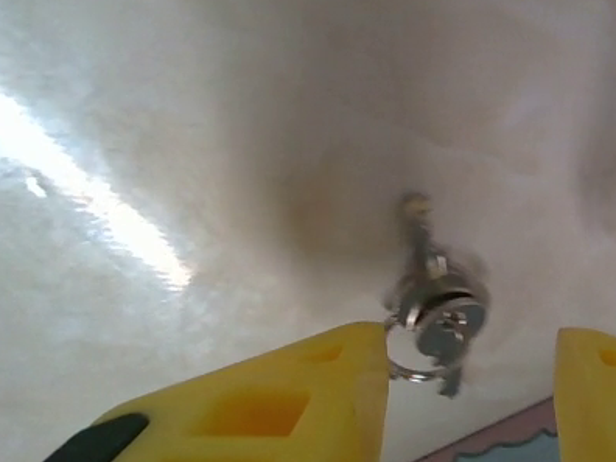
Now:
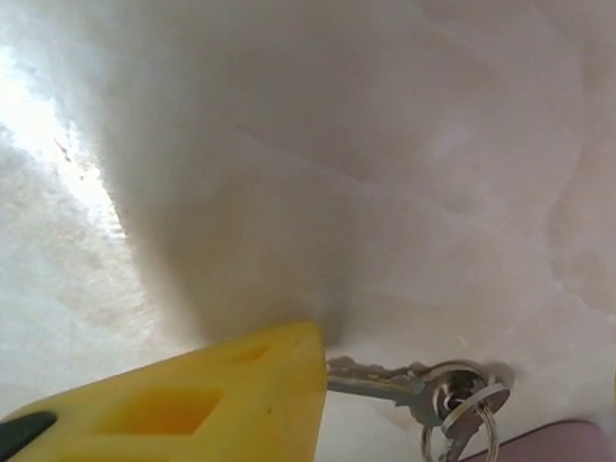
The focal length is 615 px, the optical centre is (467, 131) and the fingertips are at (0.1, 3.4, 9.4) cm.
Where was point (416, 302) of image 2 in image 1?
[484, 256]
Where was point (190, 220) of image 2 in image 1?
[299, 186]
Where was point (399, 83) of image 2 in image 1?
[477, 57]
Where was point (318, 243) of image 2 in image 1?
[404, 202]
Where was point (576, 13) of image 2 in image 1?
out of view
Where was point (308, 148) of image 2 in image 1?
[399, 116]
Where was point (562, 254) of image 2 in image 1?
[613, 211]
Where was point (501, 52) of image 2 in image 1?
[564, 27]
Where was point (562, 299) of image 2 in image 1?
[611, 253]
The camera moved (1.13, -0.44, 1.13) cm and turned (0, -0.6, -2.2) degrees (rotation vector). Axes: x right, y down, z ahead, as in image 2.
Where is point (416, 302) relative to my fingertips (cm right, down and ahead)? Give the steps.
In image 1: (484, 256)
Lens distortion: small
Without the rotation = (484, 256) rotated by (0, 0.6, 2.2) degrees = (486, 257)
Parallax in x = 486 − 416 = 70 px
Pixels from centre = 486 − 467 = 19 px
Depth = (focal length × move right − pixels from centre × move ahead) / parallax = (615 × 1.13 − 19 × 1.13) / 70 = (694.95 − 21.47) / 70 = 673.48 / 70 = 9.6 cm
Right of the camera = (x − centre x) × depth / focal length = (416 − 467) × 9.6 / 615 = -0.8 cm
Down from the camera = (y − centre y) × depth / focal length = (302 − 131) × 9.6 / 615 = 2.7 cm
Offset = (right, down, depth) − fingertips = (-0.8, 2.7, 9.6) − (0.1, 3.4, 9.4) = (-0.9, -0.7, 0.2) cm
Between the fingers? maybe
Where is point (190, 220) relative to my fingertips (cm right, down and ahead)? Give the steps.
In image 1: (299, 186)
Lens distortion: small
Without the rotation = (299, 186) rotated by (0, 0.6, 2.2) degrees = (304, 179)
Parallax in x = 304 − 190 = 114 px
Pixels from centre = 304 − 467 = -163 px
Depth = (focal length × move right − pixels from centre × move ahead) / parallax = (615 × 1.13 − (-163) × 1.13) / 114 = (694.95 − (-184.19)) / 114 = 879.14 / 114 = 7.7 cm
Right of the camera = (x − centre x) × depth / focal length = (190 − 467) × 7.7 / 615 = -3.5 cm
Down from the camera = (y − centre y) × depth / focal length = (220 − 131) × 7.7 / 615 = 1.1 cm
Offset = (right, down, depth) − fingertips = (-3.5, 1.1, 7.7) − (0.1, 3.4, 9.4) = (-3.6, -2.3, -1.7) cm
Between the fingers? no
